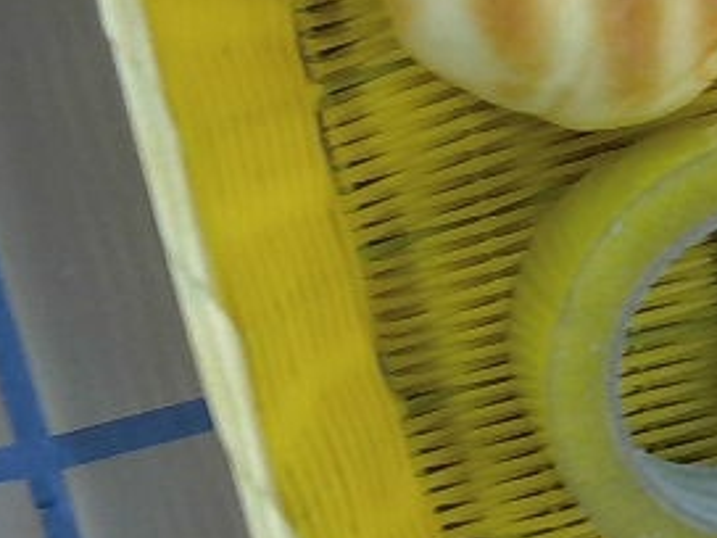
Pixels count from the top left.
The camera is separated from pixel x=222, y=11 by 28.8 centimetres.
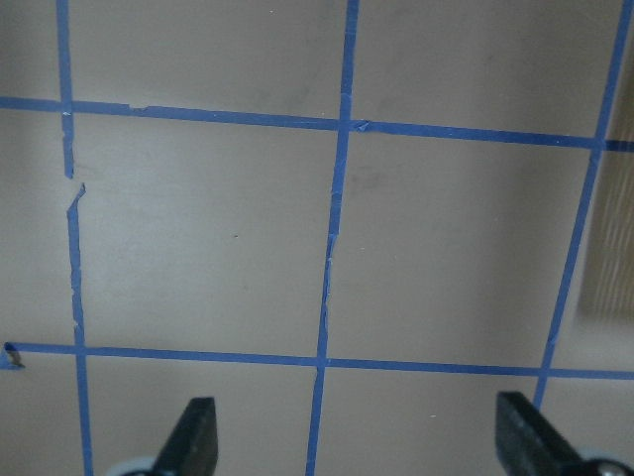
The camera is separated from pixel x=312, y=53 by 39.9 centimetres.
